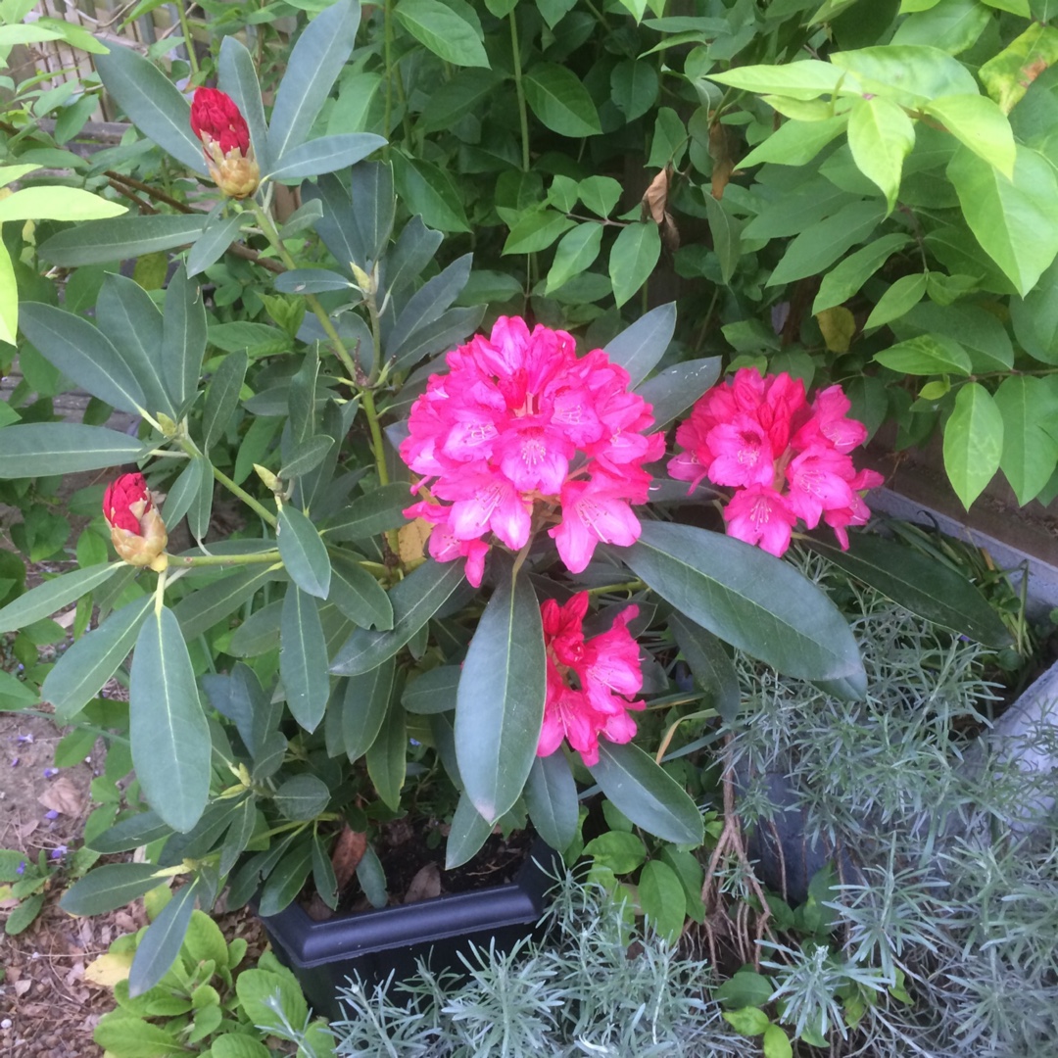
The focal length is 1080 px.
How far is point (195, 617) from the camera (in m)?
0.679
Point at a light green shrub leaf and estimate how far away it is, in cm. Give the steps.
Position in the image: (973, 441)
Opposite edges: (967, 509), (978, 382)
Size in pixels = √((978 - 967)² + (509 - 382)²) = 127 px
Physical size ≈ 6.9 cm
Depth = focal length × physical size / size in pixels = 1080 × 6.9 / 127 = 58.7 cm
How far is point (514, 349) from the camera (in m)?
0.596
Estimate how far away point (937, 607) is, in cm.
68.6
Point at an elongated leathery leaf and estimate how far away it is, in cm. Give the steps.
Position in the image: (501, 698)
Opposite edges: (488, 819), (517, 573)
Size in pixels = √((517 - 488)² + (819 - 573)²) = 248 px
Physical size ≈ 13.8 cm
Depth = focal length × physical size / size in pixels = 1080 × 13.8 / 248 = 60.1 cm
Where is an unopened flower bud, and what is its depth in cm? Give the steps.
Position in the image: (224, 142)
Opposite edges: (204, 88), (246, 197)
Size in pixels = √((246 - 204)² + (197 - 88)²) = 117 px
Physical size ≈ 6.5 cm
Depth = focal length × physical size / size in pixels = 1080 × 6.5 / 117 = 60.0 cm
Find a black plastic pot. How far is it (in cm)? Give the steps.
Position in the image: (408, 934)
Opposite edges: (287, 965), (550, 887)
Size in pixels = √((550 - 287)² + (965 - 887)²) = 274 px
Physical size ≈ 20.8 cm
Depth = focal length × physical size / size in pixels = 1080 × 20.8 / 274 = 82.0 cm
